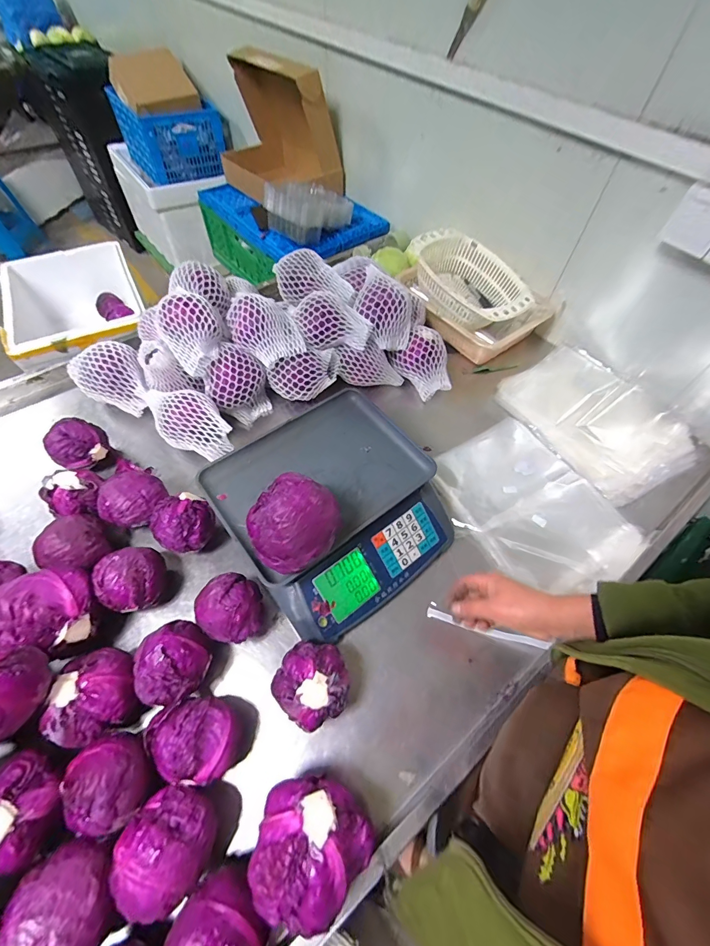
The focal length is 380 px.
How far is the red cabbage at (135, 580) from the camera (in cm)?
60.6
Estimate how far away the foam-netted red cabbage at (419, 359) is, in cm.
89.0
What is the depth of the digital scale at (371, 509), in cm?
65.5
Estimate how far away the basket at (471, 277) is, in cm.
95.6
